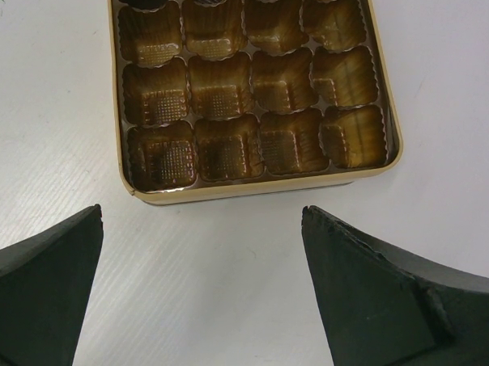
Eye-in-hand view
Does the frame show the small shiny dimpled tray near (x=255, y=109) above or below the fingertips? above
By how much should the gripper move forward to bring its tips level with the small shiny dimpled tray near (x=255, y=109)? 9.2cm
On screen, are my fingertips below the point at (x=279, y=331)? no
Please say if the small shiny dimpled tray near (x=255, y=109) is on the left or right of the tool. right
